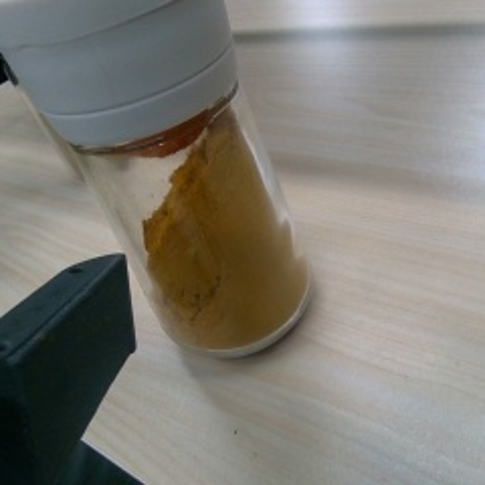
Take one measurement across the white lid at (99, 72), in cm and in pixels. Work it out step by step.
True size ≈ 4.7 cm
Edge pixels: (15, 72), (235, 72)
Apparent size = 235 − 15 = 220 px
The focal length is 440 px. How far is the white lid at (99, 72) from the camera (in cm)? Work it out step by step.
Depth = focal length × true size ÷ apparent size = 440 × 4.7 ÷ 220 = 9.4 cm
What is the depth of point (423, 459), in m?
0.126
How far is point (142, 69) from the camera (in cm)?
8.9
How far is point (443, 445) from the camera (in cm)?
12.7
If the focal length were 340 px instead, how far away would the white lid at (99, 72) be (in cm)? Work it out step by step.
Depth = focal length × true size ÷ apparent size = 340 × 4.7 ÷ 220 = 7.3 cm
